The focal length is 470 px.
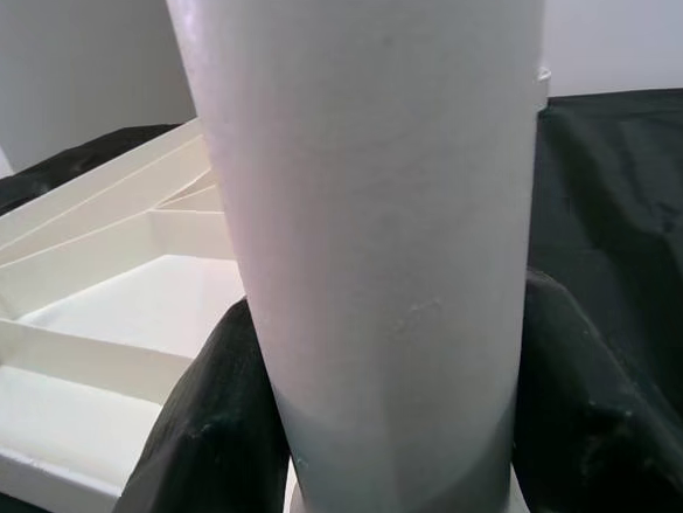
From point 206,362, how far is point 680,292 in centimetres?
25.8

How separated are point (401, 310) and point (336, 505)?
3.4 cm

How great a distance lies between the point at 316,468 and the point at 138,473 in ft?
0.076

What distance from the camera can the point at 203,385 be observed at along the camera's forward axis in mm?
62

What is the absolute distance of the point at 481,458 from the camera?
62mm

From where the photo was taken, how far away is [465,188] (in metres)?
0.052

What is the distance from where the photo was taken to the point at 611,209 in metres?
0.332

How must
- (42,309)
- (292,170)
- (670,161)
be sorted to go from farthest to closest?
(670,161)
(42,309)
(292,170)

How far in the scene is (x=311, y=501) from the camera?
72 millimetres

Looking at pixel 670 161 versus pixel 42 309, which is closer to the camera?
pixel 42 309

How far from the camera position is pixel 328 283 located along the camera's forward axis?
0.053 m

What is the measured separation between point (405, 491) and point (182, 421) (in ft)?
0.100

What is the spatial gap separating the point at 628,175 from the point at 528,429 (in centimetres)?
38.6

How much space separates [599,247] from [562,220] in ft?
0.137

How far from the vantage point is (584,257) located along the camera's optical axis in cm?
28.1

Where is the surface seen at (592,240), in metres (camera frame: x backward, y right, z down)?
(-0.298, 0.162, -0.011)

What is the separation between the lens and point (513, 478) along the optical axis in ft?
0.235

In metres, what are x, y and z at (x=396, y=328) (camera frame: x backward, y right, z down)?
(-0.053, 0.006, 0.008)

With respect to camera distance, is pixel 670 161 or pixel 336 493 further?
pixel 670 161

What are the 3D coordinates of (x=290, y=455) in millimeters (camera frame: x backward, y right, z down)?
(-71, -8, 30)

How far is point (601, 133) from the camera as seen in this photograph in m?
0.454

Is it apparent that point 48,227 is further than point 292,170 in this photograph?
Yes

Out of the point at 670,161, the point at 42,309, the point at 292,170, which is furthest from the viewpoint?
the point at 670,161
